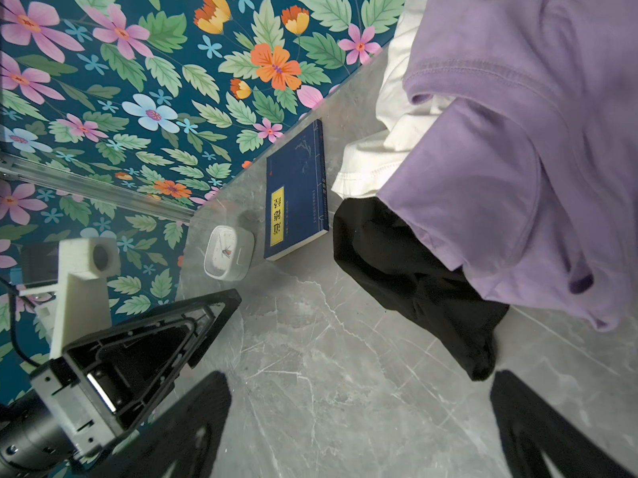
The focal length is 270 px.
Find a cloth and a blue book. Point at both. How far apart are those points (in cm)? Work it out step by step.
Cloth: pixel (379, 253), depth ≈ 22.2 cm
Blue book: pixel (297, 194), depth ≈ 41.2 cm
Offset across the image ≈ 13.1 cm
Depth offset = 41.2 - 22.2 = 19.0 cm
Distance = √(offset across the image² + depth offset²) = √(13.1² + 19.0²) = 23.1 cm
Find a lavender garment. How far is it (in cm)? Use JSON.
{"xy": [538, 188], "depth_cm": 16.7}
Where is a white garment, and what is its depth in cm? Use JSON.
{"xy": [374, 156], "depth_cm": 20.6}
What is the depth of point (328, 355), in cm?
30.7
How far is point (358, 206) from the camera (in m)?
0.24
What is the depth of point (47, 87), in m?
0.45
